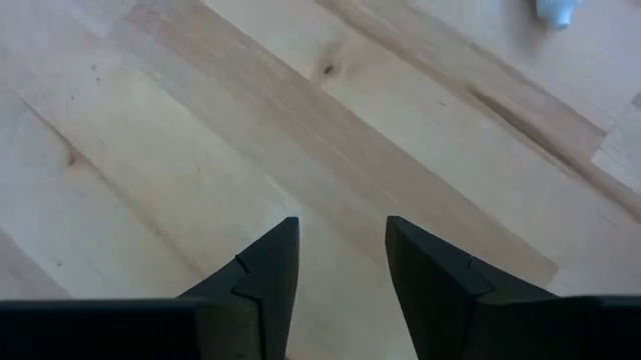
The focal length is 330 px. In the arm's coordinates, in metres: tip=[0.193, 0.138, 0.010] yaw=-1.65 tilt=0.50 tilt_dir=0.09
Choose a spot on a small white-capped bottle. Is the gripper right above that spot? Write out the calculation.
Small white-capped bottle: pixel (557, 18)
Where the gripper would land: (350, 232)
Error right in the picture ≈ 0.085 m
Error up in the picture ≈ 0.087 m
Picture right, in the arm's axes = (cos(yaw), sin(yaw)) = (cos(-1.65), sin(-1.65)) = (-0.079, -0.997)
Picture up, in the arm's axes = (-sin(yaw), cos(yaw)) = (0.997, -0.079)
Move = error right × picture right + error up × picture up = 0.085 × (-0.079, -0.997) + 0.087 × (0.997, -0.079) = (0.080, -0.092) m
Target = tip + move = (0.193, 0.138) + (0.080, -0.092) = (0.273, 0.046) m
Length of the move = √(0.080² + (-0.092)²) = 0.122 m
Lined up (within 0.02 m)? 0.122 ≥ 0.02, so no
